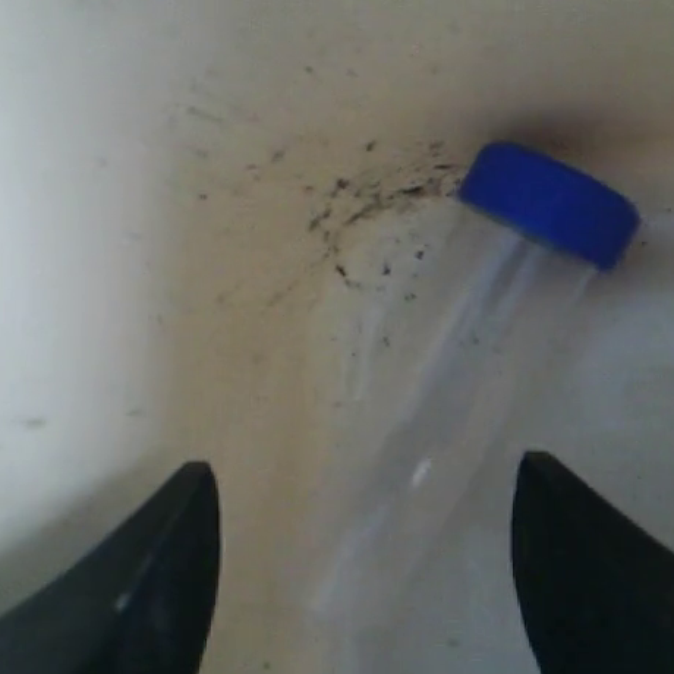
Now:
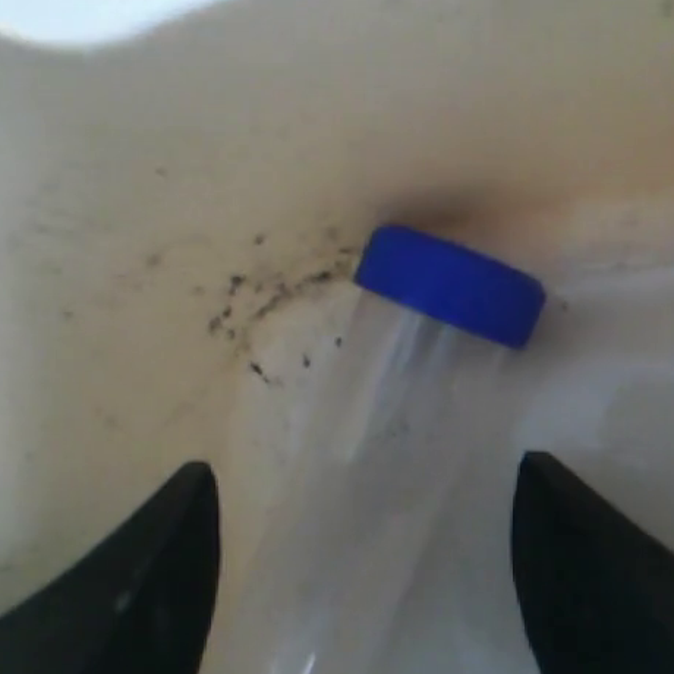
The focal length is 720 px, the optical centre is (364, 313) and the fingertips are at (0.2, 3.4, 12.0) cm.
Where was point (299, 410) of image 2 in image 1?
[374, 315]
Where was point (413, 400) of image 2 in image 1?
[491, 316]
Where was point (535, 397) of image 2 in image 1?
[605, 330]
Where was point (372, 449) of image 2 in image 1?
[445, 358]
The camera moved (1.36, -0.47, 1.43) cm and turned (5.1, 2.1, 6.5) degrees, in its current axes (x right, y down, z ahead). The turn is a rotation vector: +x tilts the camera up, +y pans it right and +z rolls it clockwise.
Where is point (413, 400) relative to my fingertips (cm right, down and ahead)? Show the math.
In image 1: (491, 316)
Lens distortion: small
Without the rotation = (491, 316) rotated by (-5.1, -2.1, -6.5) degrees = (468, 367)
Shift in x = 468 - 413 = 55 px
Pixels from centre = 468 - 364 = 104 px
Depth = (focal length × move right - pixels from centre × move ahead) / shift = (720 × 1.36 - 104 × 1.43) / 55 = (979.2 - 148.72) / 55 = 830.48 / 55 = 15.1 cm
Right of the camera = (x - centre x) × depth / focal length = (413 - 364) × 15.1 / 720 = 1.0 cm
Down from the camera = (y - centre y) × depth / focal length = (400 - 313) × 15.1 / 720 = 1.8 cm
Offset = (right, down, depth) - fingertips = (1.0, 1.8, 15.1) - (0.2, 3.4, 12.0) = (0.8, -1.6, 3.1) cm
Between the fingers? no
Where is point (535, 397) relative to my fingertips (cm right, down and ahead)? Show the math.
In image 1: (605, 330)
Lens distortion: small
Without the rotation = (605, 330) rotated by (-5.1, -2.1, -6.5) degrees = (581, 368)
Shift in x = 581 - 535 = 46 px
Pixels from centre = 581 - 364 = 217 px
Depth = (focal length × move right - pixels from centre × move ahead) / shift = (720 × 1.36 - 217 × 1.43) / 46 = (979.2 - 310.31) / 46 = 668.89 / 46 = 14.5 cm
Right of the camera = (x - centre x) × depth / focal length = (535 - 364) × 14.5 / 720 = 3.4 cm
Down from the camera = (y - centre y) × depth / focal length = (397 - 313) × 14.5 / 720 = 1.7 cm
Offset = (right, down, depth) - fingertips = (3.4, 1.7, 14.5) - (0.2, 3.4, 12.0) = (3.2, -1.7, 2.5) cm
Between the fingers? no
